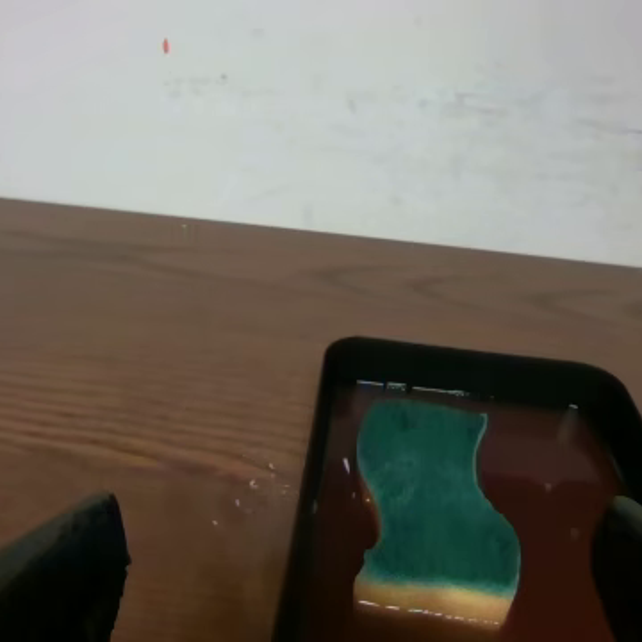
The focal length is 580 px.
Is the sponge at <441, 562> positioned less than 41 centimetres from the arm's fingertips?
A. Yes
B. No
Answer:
A
